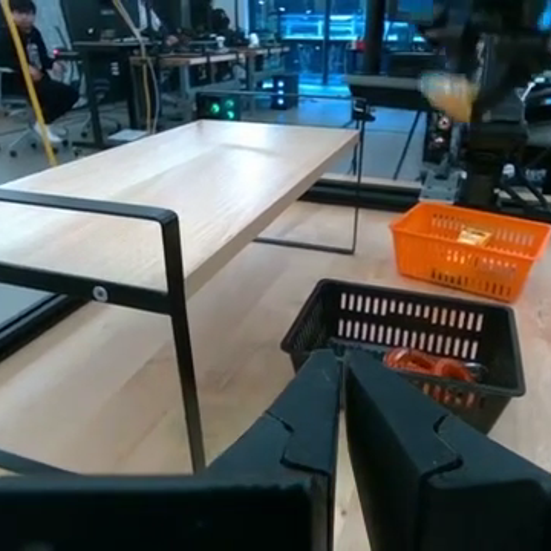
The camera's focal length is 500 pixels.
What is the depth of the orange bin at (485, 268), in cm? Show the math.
Actual size ~ 14.2 cm
Edges: (393, 236), (533, 264)
Size in the image = sqrt((533 - 393)**2 + (264 - 236)**2) = 143 px
Depth = focal length * actual size / size in the image = 500 * 14.2 / 143 = 49.7 cm
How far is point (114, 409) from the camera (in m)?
0.364
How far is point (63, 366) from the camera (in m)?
0.408
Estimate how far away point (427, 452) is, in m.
0.064
